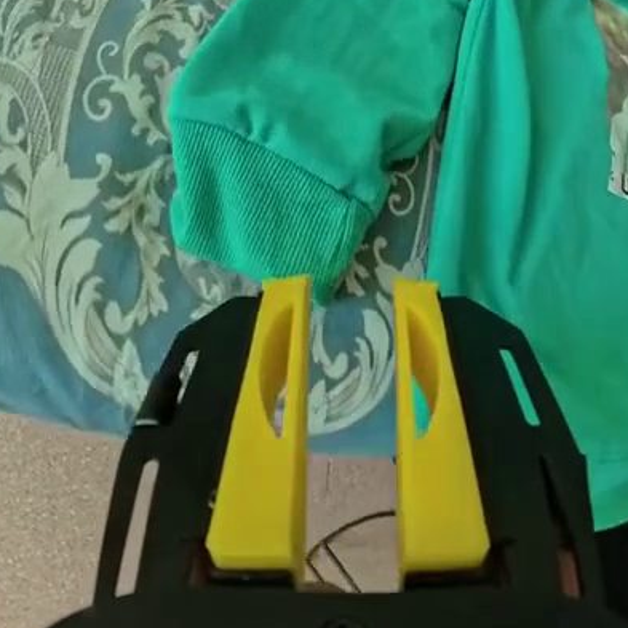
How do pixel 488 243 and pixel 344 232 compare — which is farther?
pixel 488 243

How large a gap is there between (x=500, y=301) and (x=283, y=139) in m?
0.19

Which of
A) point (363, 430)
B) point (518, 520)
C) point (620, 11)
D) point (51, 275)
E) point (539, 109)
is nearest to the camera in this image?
point (518, 520)

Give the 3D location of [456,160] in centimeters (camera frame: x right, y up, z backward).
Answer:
(10.0, 10.9, -29.6)

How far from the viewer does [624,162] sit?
14.74 inches

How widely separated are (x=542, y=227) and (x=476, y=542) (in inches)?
12.67

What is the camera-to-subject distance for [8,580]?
2.277 feet

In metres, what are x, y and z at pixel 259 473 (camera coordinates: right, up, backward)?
(-0.009, -0.027, -0.074)

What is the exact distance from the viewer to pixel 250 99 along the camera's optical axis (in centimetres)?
22.9

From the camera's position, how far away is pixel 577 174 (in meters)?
0.34

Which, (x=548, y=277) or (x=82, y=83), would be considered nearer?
(x=82, y=83)

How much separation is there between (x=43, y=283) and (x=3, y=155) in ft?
0.26

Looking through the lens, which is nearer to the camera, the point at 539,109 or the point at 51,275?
the point at 51,275

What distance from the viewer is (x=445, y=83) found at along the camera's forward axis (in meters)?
0.30

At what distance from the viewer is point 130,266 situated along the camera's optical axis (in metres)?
0.23

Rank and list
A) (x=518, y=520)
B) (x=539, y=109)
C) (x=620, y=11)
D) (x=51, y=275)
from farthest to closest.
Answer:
(x=620, y=11) > (x=539, y=109) > (x=51, y=275) > (x=518, y=520)

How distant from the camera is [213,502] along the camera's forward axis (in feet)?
0.23

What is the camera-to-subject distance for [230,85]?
0.762 feet

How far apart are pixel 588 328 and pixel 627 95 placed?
28.3cm

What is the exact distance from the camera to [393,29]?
291 mm

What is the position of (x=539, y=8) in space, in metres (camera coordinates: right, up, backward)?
(0.217, 0.298, -0.342)

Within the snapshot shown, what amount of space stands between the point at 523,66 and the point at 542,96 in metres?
0.04

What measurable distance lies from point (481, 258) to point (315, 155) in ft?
0.47
